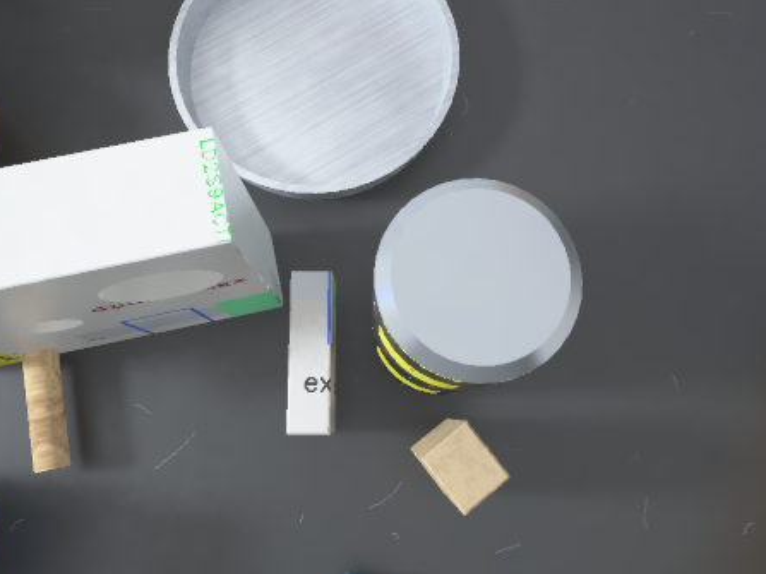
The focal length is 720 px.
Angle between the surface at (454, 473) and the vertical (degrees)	90
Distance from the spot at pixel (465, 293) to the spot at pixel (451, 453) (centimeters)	7.9
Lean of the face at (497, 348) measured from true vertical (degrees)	90
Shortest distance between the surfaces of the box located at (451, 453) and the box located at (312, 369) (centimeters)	3.2
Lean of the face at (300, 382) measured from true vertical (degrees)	90
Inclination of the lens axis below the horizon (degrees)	80
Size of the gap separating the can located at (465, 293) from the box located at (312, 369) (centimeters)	1.6
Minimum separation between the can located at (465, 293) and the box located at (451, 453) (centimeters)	1.0
